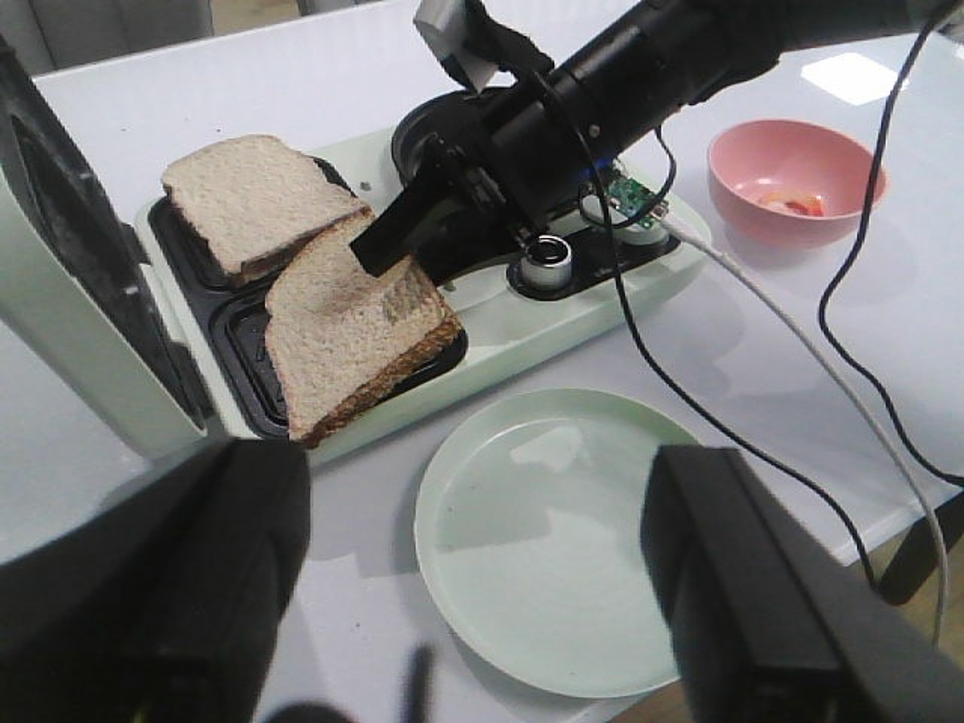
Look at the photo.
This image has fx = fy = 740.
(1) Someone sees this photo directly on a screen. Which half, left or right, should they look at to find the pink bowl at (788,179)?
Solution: Right.
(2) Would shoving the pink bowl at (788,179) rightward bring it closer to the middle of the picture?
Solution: No.
